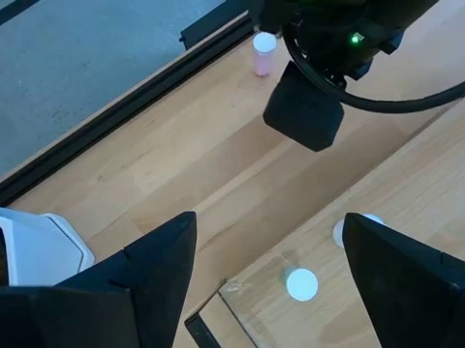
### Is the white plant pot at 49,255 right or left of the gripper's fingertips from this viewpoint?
left

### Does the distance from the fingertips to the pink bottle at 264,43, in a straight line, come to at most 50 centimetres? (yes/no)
Yes.

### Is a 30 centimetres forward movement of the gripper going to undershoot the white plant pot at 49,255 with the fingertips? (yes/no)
No.

